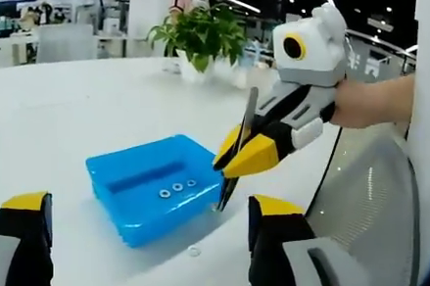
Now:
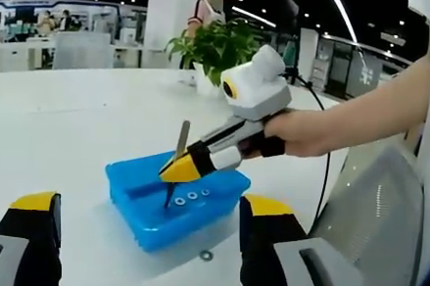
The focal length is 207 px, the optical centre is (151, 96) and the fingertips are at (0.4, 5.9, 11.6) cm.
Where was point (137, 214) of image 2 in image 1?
[120, 210]
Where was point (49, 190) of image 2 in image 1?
[39, 190]
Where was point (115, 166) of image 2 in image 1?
[95, 161]
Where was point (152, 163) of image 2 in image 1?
[133, 155]
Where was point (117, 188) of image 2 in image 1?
[98, 183]
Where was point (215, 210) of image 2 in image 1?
[201, 201]
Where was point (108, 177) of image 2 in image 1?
[89, 172]
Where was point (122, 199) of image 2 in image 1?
[105, 194]
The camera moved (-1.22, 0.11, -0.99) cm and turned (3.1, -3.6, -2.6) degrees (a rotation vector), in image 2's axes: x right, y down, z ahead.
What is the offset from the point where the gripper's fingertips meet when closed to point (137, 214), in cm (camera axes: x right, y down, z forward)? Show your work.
Same point in image 1: (120, 210)
Lens distortion: too large to triangulate
Depth by eye: about 18.9 cm
Right of the camera: about -1.4 cm
Down from the camera: about 12.3 cm
From the fingertips = (right, down, depth) - fingertips = (-1.4, 12.3, 18.9) - (0.4, 5.9, 11.6) = (-1.8, 6.4, 7.3) cm
If I closed now, would that point be between the fingertips? no
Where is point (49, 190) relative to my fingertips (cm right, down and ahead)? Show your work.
Same point in image 1: (39, 190)
Lens distortion: too large to triangulate
Depth by eye: about 25.9 cm
Right of the camera: about -15.2 cm
Down from the camera: about 14.0 cm
From the fingertips = (right, down, depth) - fingertips = (-15.2, 14.0, 25.9) - (0.4, 5.9, 11.6) = (-15.6, 8.1, 14.3) cm
If I closed now, would that point be between the fingertips? no
